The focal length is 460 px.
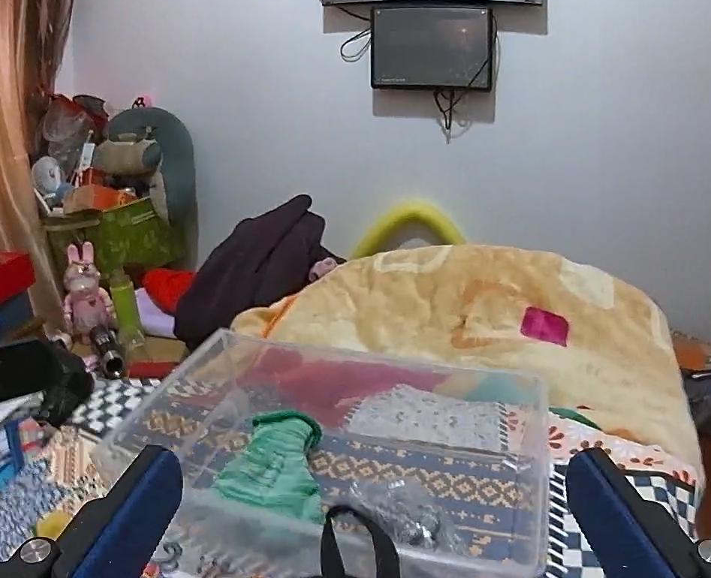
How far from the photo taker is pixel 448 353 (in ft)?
2.357

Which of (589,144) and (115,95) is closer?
(589,144)

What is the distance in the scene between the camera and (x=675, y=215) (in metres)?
1.327

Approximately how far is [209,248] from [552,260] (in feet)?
4.867

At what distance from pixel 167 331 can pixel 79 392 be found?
1.357 feet

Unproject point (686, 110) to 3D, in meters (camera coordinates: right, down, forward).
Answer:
(1.097, -0.628, 1.186)

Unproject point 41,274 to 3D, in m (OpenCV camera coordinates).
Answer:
(-1.252, -0.083, 1.550)

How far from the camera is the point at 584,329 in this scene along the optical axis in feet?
2.392

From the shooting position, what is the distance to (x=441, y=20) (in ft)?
4.204

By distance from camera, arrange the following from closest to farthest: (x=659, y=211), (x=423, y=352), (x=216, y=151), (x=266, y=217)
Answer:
(x=423, y=352) < (x=266, y=217) < (x=659, y=211) < (x=216, y=151)

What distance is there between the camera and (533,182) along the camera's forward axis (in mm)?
1459

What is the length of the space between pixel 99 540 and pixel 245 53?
5.972ft

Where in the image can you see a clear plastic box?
(524, 428)

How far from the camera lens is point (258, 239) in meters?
1.024

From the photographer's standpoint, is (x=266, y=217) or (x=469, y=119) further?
(x=469, y=119)

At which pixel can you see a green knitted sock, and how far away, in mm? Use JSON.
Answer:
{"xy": [272, 474], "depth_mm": 285}

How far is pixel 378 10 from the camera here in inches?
52.11

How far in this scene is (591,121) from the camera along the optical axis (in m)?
1.319

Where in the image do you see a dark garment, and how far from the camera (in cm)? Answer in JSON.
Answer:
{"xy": [257, 271], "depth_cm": 95.2}

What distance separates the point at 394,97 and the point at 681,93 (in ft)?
3.274
